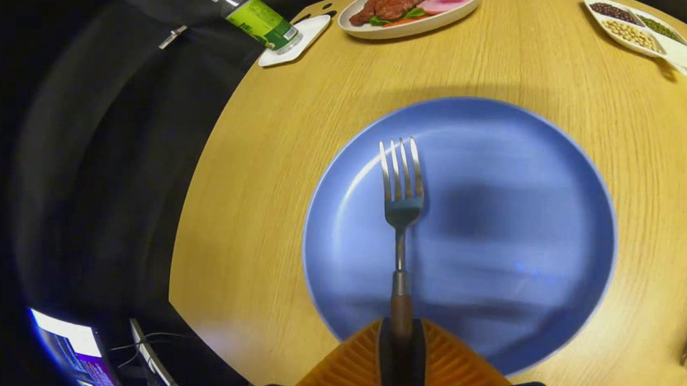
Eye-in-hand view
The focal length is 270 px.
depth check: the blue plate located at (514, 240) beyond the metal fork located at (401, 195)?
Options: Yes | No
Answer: No
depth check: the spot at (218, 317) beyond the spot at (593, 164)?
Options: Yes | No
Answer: Yes
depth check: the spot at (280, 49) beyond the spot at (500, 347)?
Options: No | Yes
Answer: Yes
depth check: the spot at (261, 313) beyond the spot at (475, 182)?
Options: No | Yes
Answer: Yes
